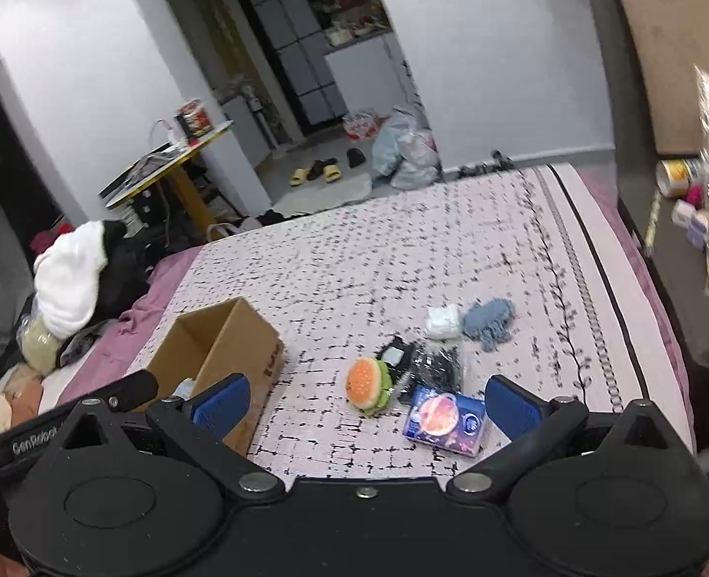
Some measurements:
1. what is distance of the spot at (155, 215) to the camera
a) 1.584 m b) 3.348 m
a
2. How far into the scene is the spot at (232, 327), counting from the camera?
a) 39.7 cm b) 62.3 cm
a
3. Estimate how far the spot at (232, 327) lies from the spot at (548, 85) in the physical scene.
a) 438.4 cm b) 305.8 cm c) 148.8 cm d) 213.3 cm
c
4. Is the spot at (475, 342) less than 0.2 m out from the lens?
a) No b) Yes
a
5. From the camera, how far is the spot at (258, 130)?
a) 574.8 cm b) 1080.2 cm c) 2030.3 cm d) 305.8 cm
d
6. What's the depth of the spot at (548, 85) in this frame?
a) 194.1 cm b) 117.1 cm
b
